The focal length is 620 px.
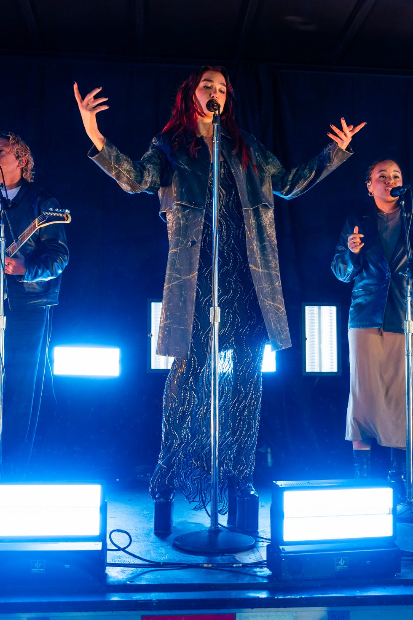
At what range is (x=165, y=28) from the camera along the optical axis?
3871 mm

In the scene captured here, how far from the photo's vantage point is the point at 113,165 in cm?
224

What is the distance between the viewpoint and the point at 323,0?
3676 millimetres

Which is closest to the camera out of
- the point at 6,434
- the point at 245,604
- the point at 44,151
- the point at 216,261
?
the point at 245,604

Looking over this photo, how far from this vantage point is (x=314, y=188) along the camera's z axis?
4.31m

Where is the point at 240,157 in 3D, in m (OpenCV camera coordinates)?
(0.13, -0.60, 2.46)

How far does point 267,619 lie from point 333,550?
308 millimetres

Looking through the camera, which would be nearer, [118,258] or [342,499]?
[342,499]

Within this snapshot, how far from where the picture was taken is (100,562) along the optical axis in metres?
1.91

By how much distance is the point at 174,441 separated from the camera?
2395 millimetres

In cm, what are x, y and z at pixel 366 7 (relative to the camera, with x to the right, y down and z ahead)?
(97, -182, 375)

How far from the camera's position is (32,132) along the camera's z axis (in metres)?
4.00

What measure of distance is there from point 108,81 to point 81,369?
190cm

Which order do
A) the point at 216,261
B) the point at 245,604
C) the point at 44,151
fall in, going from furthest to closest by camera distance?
the point at 44,151
the point at 216,261
the point at 245,604

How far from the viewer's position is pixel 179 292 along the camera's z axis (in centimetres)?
237

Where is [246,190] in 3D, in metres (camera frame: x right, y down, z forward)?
(0.16, -0.47, 2.42)

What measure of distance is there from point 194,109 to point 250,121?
1749 mm

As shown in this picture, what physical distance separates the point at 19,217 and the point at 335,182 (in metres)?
2.23

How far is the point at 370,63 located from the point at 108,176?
1.98 meters

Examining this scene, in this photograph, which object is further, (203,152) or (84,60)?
(84,60)

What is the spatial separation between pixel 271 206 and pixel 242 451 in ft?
3.20

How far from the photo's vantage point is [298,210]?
167 inches

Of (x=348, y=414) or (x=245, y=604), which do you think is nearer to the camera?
(x=245, y=604)
